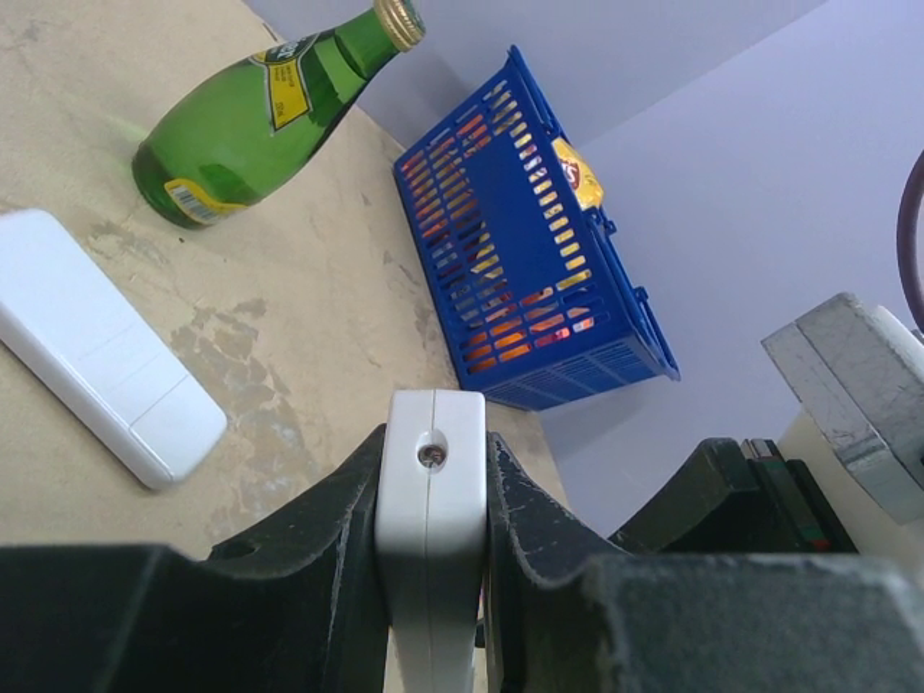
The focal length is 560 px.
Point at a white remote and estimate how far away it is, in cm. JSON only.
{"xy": [68, 324], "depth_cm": 23.7}
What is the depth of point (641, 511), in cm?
19.1
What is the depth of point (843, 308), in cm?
12.9
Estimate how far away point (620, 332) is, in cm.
53.5
